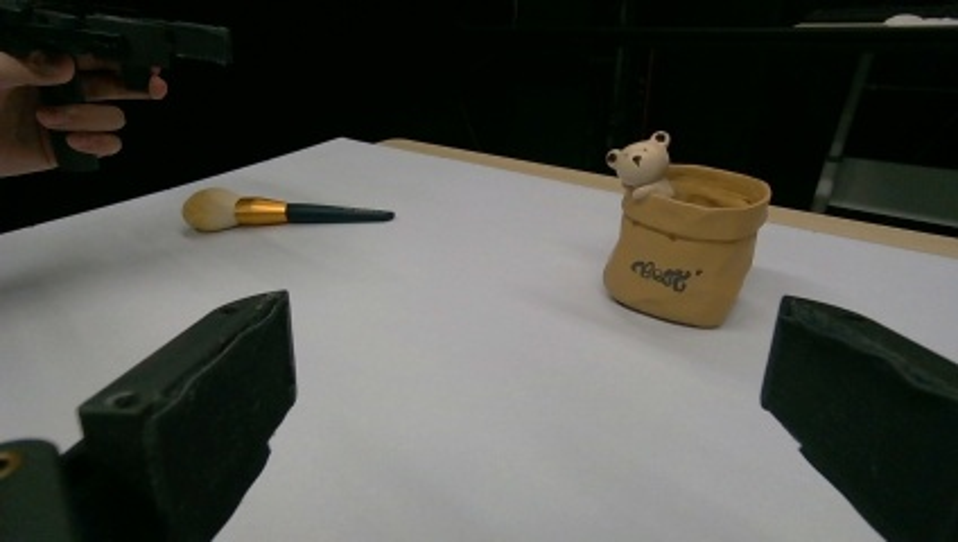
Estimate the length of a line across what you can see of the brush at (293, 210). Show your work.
Physical size ~ 16.0 cm
Edges: (184, 210), (367, 210)
Size in pixels = 367 - 184 = 183 px
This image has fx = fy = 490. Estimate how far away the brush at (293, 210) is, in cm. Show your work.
Distance = focal length * physical size / size in pixels = 490 * 16.0 / 183 = 42.8 cm
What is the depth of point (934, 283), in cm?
31.6
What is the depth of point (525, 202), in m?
0.472
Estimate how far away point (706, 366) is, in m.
0.260
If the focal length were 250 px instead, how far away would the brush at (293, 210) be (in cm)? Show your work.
Distance = focal length * physical size / size in pixels = 250 * 16.0 / 183 = 21.9 cm
